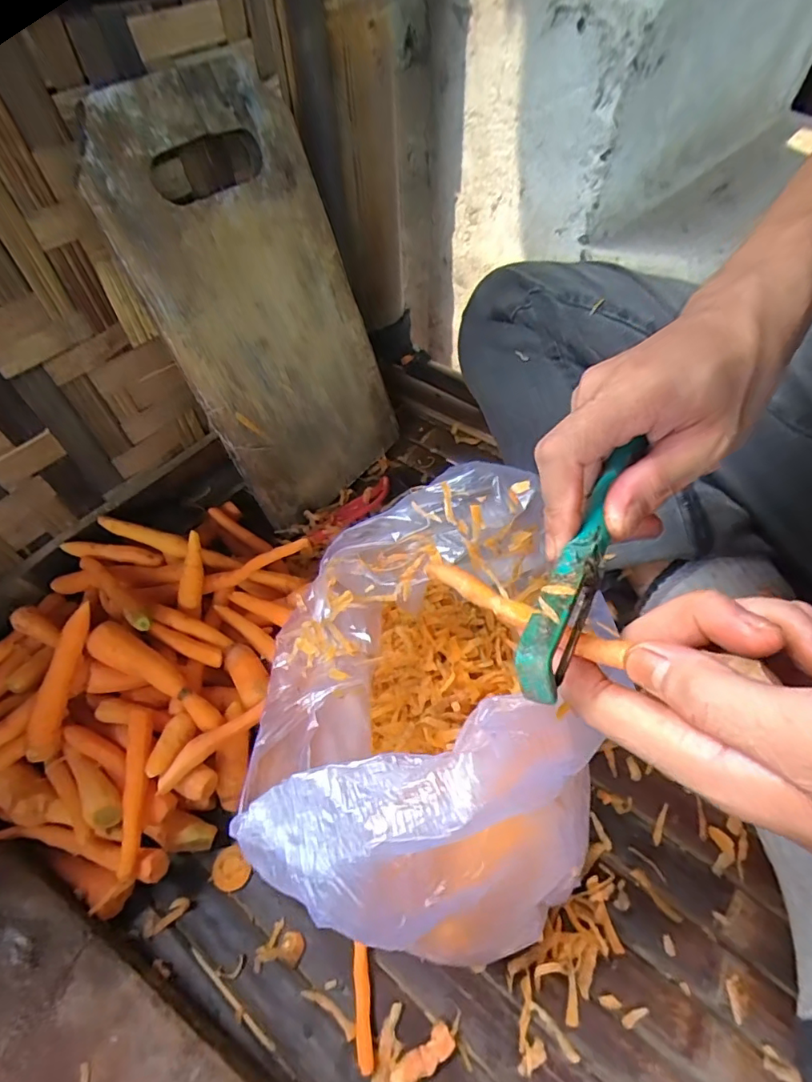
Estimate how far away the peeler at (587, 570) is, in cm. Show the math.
Edges: (633, 438), (535, 703)
True size: about 10.9 cm
Size in the image = sqrt((633 - 535)^2 + (703 - 438)^2) = 283 px
Focal length: about 520 px
Distance from the camera = focal length * true size / size in the image = 520 * 10.9 / 283 = 20.0 cm
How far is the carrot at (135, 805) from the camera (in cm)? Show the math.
Edges: (142, 707), (127, 882)
True size: about 9.6 cm
Size in the image = sqrt((142 - 127)^2 + (882 - 707)^2) = 176 px
Distance from the camera = focal length * true size / size in the image = 520 * 9.6 / 176 = 28.4 cm
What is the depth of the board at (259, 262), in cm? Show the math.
Edges: (135, 77), (359, 476)
True size: about 33.4 cm
Size in the image = sqrt((359 - 135)^2 + (476 - 77)^2) = 458 px
Distance from the camera = focal length * true size / size in the image = 520 * 33.4 / 458 = 37.9 cm
